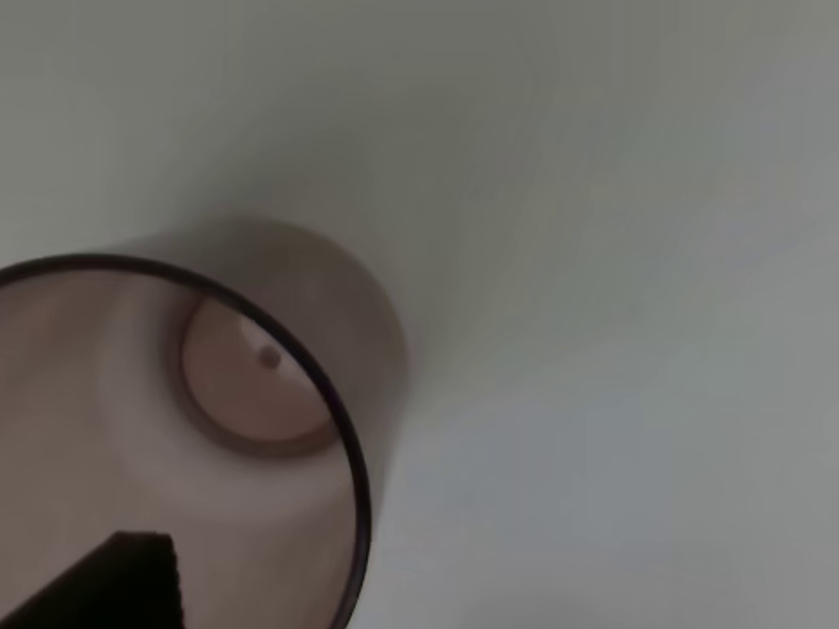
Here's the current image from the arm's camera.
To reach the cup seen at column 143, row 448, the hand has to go left.
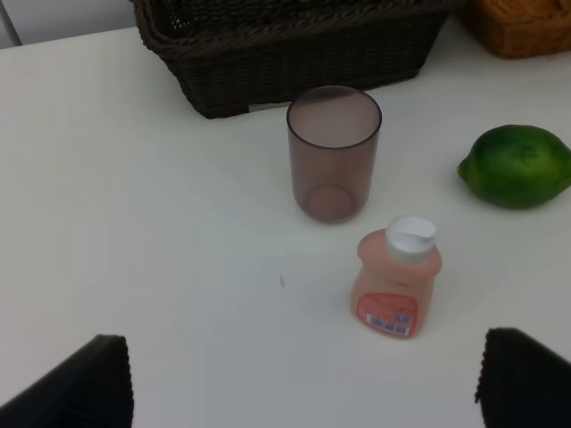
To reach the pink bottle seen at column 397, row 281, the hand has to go right.
